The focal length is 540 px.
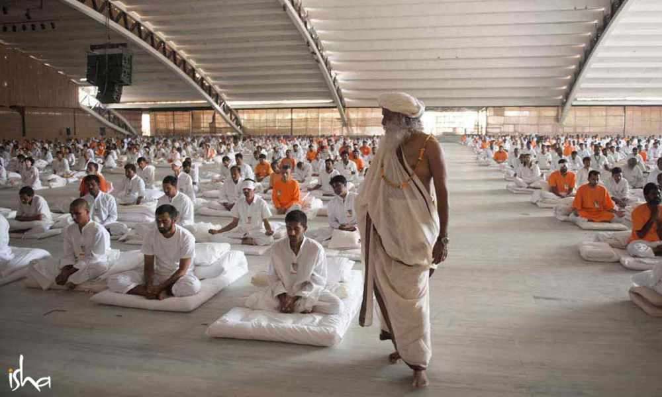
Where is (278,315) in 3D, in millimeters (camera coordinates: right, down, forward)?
(-402, 898, 4160)

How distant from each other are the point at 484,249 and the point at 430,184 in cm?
397

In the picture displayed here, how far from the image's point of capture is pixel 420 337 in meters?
3.15

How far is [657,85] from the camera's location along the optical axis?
30094mm

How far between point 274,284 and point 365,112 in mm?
33455

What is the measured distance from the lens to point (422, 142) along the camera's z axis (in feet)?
10.4

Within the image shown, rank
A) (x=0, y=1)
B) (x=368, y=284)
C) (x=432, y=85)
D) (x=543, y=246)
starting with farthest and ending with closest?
(x=432, y=85) > (x=0, y=1) > (x=543, y=246) > (x=368, y=284)

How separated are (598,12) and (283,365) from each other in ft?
81.9

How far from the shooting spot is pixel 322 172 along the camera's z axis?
12336 mm

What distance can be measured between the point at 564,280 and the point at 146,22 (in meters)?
26.0

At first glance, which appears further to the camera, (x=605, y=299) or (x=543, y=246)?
(x=543, y=246)

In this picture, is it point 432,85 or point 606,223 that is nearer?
point 606,223

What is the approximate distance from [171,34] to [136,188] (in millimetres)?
20467

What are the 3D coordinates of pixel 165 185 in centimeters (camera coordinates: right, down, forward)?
(-213, -17, 698)

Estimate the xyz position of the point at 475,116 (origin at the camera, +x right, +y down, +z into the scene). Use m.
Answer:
(10.00, -5.65, 37.62)

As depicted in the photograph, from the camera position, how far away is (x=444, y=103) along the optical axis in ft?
108

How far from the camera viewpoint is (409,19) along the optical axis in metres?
24.9

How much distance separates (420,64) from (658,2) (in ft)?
35.6

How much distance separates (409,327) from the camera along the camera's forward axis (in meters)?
3.15

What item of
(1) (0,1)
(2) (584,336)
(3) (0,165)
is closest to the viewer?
(2) (584,336)

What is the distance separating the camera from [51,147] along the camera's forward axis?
2389 centimetres

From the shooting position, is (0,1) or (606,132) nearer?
(0,1)

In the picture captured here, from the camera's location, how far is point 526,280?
17.7 ft
